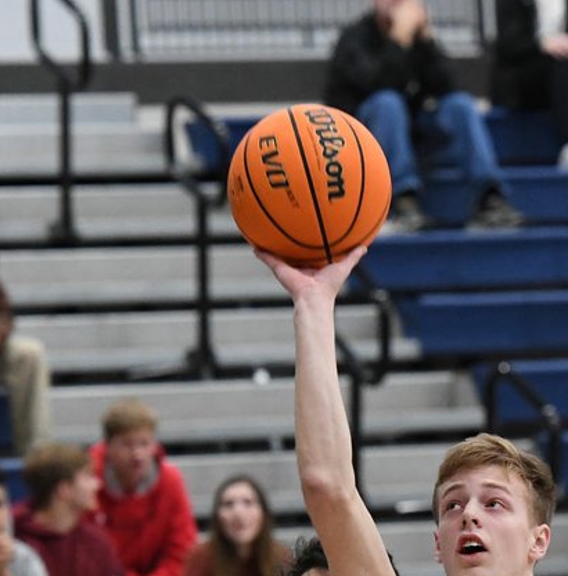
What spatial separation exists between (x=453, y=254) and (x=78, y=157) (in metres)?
2.18

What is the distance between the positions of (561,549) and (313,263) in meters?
10.8

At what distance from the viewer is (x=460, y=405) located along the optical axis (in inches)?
711

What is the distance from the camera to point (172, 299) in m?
18.7

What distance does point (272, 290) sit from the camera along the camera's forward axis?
1907 centimetres

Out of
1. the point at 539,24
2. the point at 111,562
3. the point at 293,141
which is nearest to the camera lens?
the point at 293,141

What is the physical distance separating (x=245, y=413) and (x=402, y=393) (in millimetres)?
877

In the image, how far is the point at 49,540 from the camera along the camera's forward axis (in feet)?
47.1

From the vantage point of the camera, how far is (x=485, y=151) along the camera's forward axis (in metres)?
19.3

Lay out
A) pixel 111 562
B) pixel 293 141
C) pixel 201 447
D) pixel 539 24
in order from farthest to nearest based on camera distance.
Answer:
pixel 539 24 → pixel 201 447 → pixel 111 562 → pixel 293 141

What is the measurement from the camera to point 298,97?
22.2 m

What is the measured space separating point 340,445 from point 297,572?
1.56 m

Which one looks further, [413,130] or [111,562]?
[413,130]

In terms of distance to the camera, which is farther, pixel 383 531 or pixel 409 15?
pixel 409 15

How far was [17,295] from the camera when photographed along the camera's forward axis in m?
18.4

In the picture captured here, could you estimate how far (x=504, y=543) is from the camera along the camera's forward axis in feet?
21.0

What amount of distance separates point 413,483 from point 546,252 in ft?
7.98

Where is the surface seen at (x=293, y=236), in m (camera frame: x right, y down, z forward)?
(0.01, -0.07, 6.30)

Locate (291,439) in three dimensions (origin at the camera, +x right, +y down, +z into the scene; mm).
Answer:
(30, 603, 17468)

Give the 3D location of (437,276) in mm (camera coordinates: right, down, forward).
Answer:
(665, -51, 19116)

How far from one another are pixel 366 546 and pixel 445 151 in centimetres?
1390

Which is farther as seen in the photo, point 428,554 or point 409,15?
point 409,15

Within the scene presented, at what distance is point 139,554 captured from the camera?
49.1 ft
